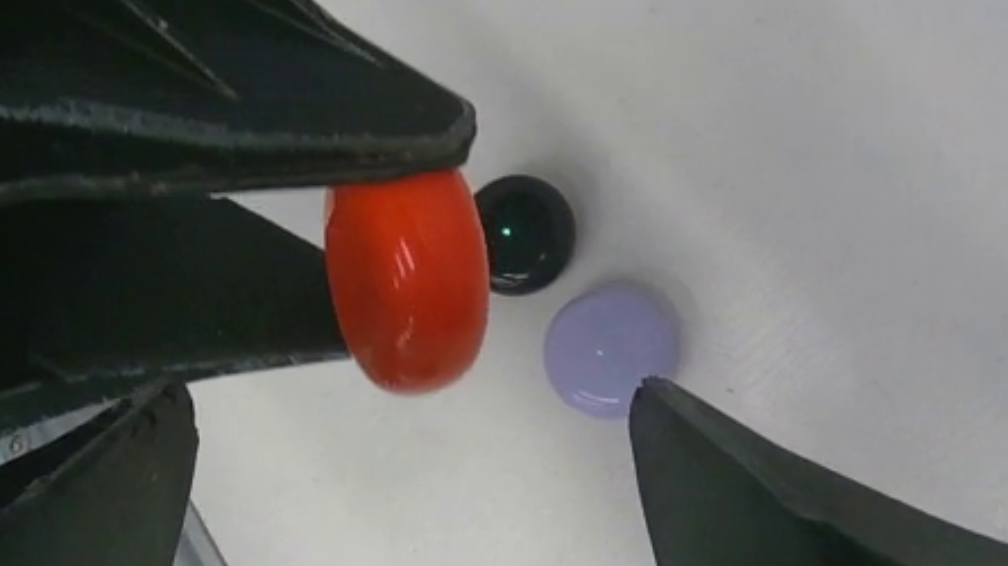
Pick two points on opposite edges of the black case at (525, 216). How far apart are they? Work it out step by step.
True size ≈ 4.6 cm
Edges: (518, 174), (539, 287)
Size in pixels = √((539 - 518)² + (287 - 174)²) = 115 px
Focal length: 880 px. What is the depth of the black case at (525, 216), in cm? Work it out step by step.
Distance from the camera = focal length × true size / size in pixels = 880 × 4.6 / 115 = 35.2 cm
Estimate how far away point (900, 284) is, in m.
0.306
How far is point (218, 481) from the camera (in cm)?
41.9
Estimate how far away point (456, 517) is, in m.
0.367
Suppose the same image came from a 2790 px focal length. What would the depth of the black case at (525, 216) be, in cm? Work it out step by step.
Distance from the camera = focal length × true size / size in pixels = 2790 × 4.6 / 115 = 111.6 cm
